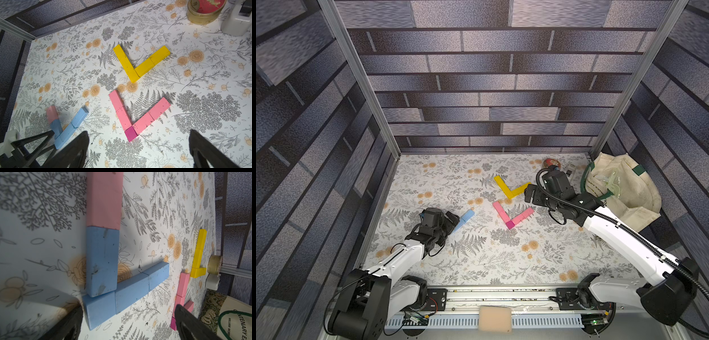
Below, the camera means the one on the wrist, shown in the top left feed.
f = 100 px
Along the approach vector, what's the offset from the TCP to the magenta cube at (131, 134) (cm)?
13.1 cm
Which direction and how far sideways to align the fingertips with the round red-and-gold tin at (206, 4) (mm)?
198 mm right
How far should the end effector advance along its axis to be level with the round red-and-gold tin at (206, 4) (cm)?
29.5 cm
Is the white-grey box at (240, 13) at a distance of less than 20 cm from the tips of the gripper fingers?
no
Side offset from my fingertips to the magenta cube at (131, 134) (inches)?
0.8 in left
